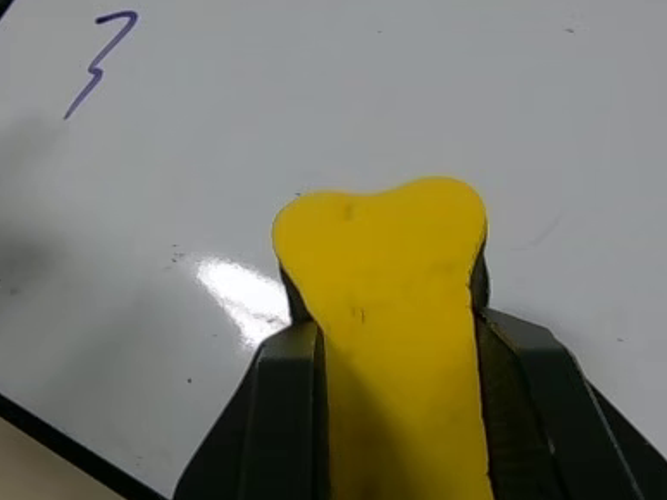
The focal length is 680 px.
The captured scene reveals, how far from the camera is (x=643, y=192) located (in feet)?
0.480

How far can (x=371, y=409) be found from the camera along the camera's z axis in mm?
89

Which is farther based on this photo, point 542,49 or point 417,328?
point 542,49

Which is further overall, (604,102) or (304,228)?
(604,102)

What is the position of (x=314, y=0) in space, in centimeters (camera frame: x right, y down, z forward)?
(-0.5, -7.1, 19.7)

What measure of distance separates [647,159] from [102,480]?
0.466ft

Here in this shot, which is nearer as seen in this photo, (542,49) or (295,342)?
(295,342)

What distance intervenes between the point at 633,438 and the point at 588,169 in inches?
3.77

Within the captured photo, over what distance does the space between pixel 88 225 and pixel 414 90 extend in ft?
0.308

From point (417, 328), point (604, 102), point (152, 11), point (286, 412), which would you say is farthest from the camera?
point (152, 11)

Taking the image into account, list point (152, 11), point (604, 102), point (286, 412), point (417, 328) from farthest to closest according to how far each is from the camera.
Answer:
point (152, 11) > point (604, 102) > point (417, 328) > point (286, 412)

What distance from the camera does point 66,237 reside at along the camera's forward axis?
7.29 inches

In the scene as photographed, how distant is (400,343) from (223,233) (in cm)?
8.8

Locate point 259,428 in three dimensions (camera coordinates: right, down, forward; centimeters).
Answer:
(-0.8, 1.8, 6.9)

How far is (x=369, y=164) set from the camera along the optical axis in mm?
169

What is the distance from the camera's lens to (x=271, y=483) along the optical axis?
63mm

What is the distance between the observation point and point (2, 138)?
0.208 meters

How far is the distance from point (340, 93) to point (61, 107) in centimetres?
8.8

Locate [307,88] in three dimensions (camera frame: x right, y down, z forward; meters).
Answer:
(-0.007, -0.043, 0.185)

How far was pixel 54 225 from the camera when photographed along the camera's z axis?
0.617 ft

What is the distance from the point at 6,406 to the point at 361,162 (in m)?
0.108

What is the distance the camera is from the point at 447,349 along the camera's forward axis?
93 millimetres

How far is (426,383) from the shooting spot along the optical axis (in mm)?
90
